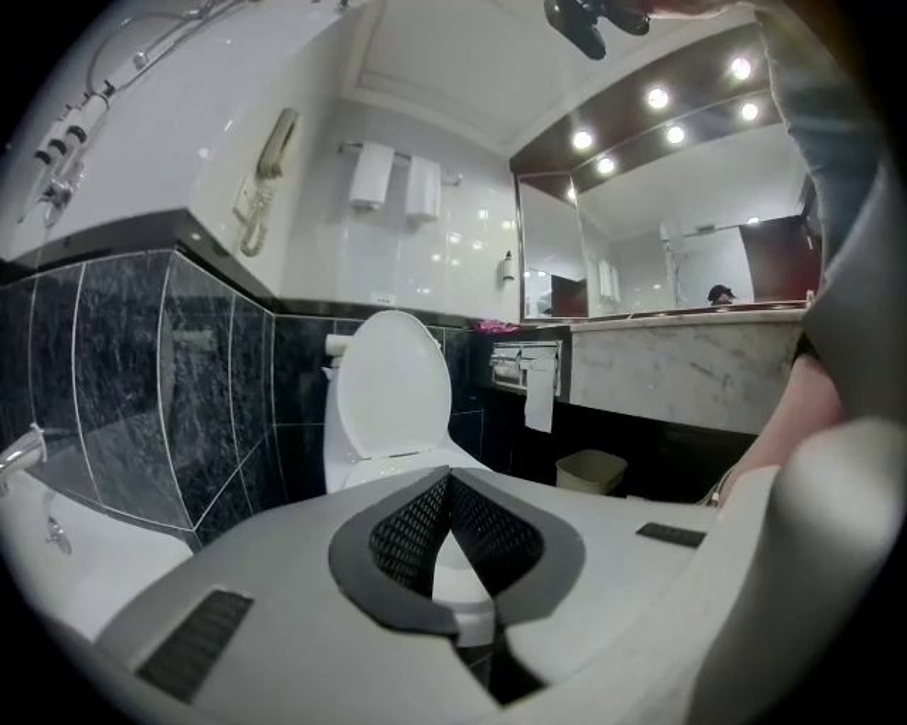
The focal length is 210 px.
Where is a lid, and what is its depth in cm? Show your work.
Position in the image: (394, 381)
Edge pixels: (337, 385), (449, 385)
Apparent size = 449 − 337 = 112 px
Real size ≈ 35.1 cm
Distance from the camera = focal length × real size ÷ apparent size = 210 × 35.1 ÷ 112 = 65.8 cm
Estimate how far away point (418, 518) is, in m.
0.07
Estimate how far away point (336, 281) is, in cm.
74.4
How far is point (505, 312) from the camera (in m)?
1.14
